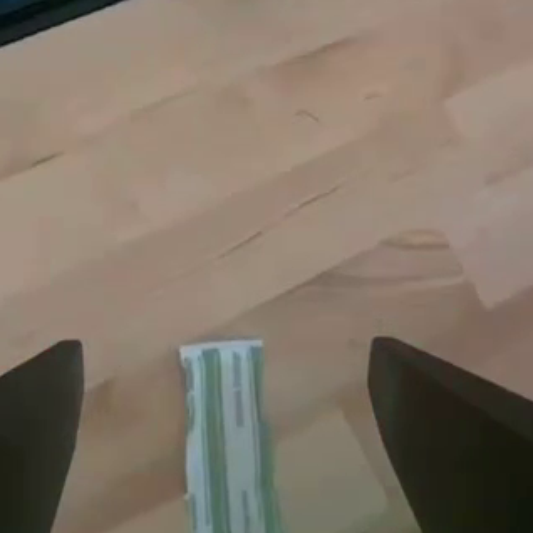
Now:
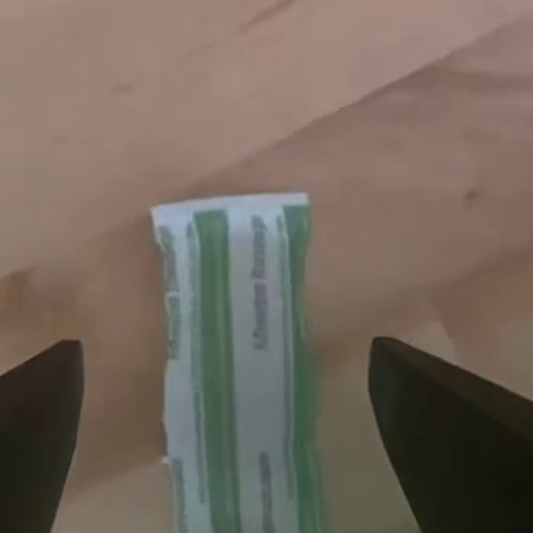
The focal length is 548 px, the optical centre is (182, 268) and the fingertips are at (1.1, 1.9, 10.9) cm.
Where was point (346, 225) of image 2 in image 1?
[284, 358]
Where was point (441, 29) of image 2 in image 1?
[329, 254]
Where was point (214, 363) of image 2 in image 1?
[213, 435]
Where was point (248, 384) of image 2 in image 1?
[233, 447]
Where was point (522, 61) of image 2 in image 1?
[372, 270]
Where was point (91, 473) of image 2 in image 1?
[133, 508]
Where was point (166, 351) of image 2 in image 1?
[187, 425]
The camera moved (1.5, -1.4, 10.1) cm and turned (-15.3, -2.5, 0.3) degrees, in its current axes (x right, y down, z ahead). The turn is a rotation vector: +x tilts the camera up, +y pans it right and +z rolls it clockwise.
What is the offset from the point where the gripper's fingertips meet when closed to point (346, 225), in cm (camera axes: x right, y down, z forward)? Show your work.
Same point in image 1: (284, 358)
Lens distortion: small
Without the rotation = (284, 358) rotated by (15.3, 2.5, -0.3) degrees = (308, 210)
Disparity in x = 308 − 346 = -38 px
Pixels from centre = 308 − 182 = 126 px
Depth = (focal length × move right − pixels from centre × move ahead) ÷ disparity = (548 × 1.5 − 126 × 10.1) ÷ (-38) = (822 − 1272.6) ÷ (-38) = -450.6 ÷ (-38) = 11.9 cm
Right of the camera = (x − centre x) × depth ÷ focal length = (346 − 182) × 11.9 ÷ 548 = 3.6 cm
Down from the camera = (y − centre y) × depth ÷ focal length = (225 − 268) × 11.9 ÷ 548 = -0.9 cm
Offset = (right, down, depth) − fingertips = (3.6, -0.9, 11.9) − (1.1, 1.9, 10.9) = (2.5, -2.8, 1.0) cm
Between the fingers? no
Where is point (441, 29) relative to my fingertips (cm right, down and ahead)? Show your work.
Same point in image 1: (329, 254)
Lens distortion: small
Without the rotation = (329, 254) rotated by (15.3, 2.5, -0.3) degrees = (362, 101)
Disparity in x = 362 − 441 = -79 px
Pixels from centre = 362 − 182 = 180 px
Depth = (focal length × move right − pixels from centre × move ahead) ÷ disparity = (548 × 1.5 − 180 × 10.1) ÷ (-79) = (822 − 1818) ÷ (-79) = -996 ÷ (-79) = 12.6 cm
Right of the camera = (x − centre x) × depth ÷ focal length = (441 − 182) × 12.6 ÷ 548 = 6.0 cm
Down from the camera = (y − centre y) × depth ÷ focal length = (29 − 268) × 12.6 ÷ 548 = -5.5 cm
Offset = (right, down, depth) − fingertips = (6.0, -5.5, 12.6) − (1.1, 1.9, 10.9) = (4.9, -7.4, 1.7) cm
Between the fingers? no
